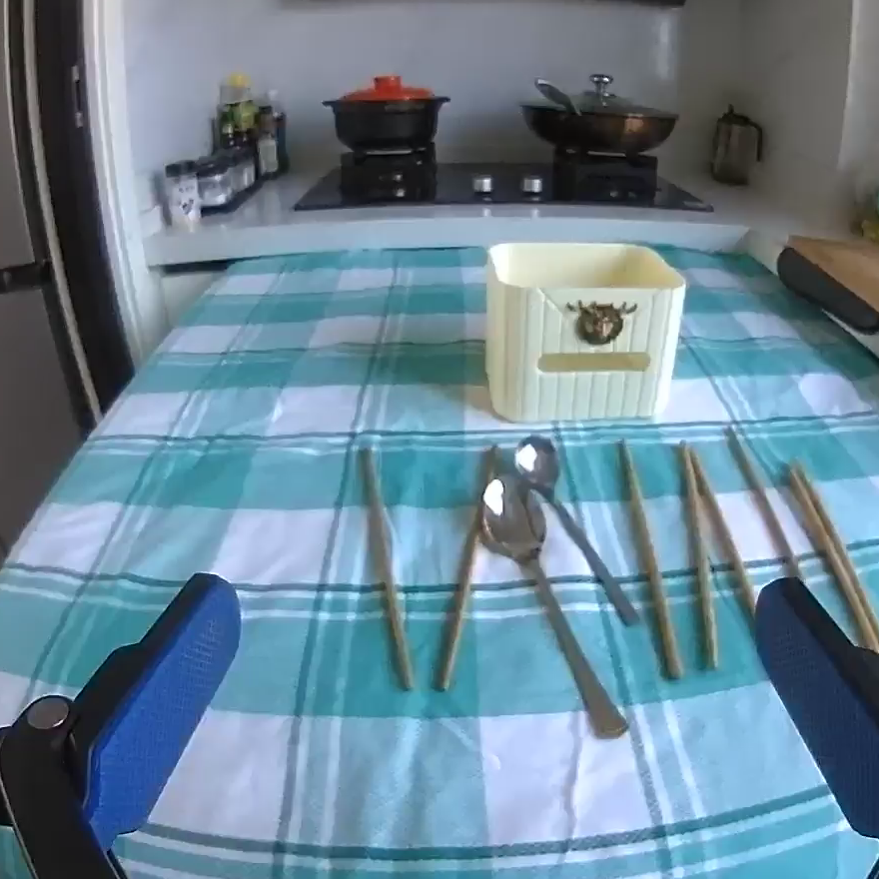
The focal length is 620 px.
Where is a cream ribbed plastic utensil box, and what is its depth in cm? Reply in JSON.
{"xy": [584, 324], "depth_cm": 49.1}
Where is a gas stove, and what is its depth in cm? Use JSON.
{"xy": [368, 179], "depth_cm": 109.7}
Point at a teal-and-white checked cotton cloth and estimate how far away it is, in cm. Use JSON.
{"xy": [567, 869], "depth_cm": 21.6}
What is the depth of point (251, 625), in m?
0.34
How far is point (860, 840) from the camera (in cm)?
20.8
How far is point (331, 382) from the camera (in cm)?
59.3
